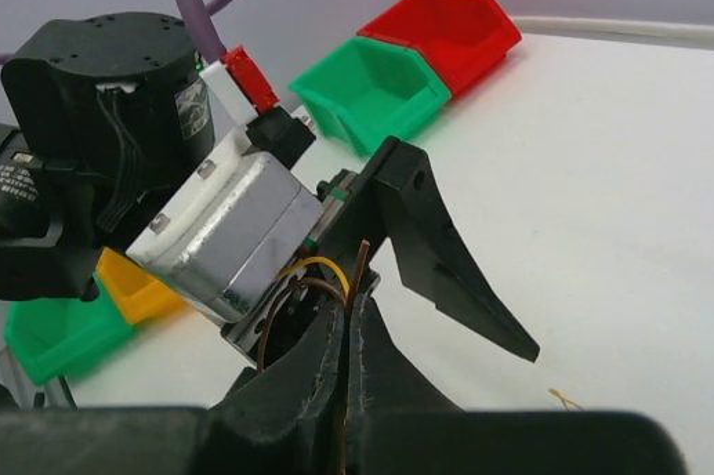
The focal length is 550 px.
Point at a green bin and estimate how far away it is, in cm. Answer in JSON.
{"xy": [57, 337], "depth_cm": 64.0}
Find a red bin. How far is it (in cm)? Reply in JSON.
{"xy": [461, 31], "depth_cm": 73.3}
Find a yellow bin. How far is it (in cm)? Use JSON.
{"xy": [140, 296], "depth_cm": 57.9}
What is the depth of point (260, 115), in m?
0.17
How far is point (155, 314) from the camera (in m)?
0.62
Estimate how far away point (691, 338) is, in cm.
36.3
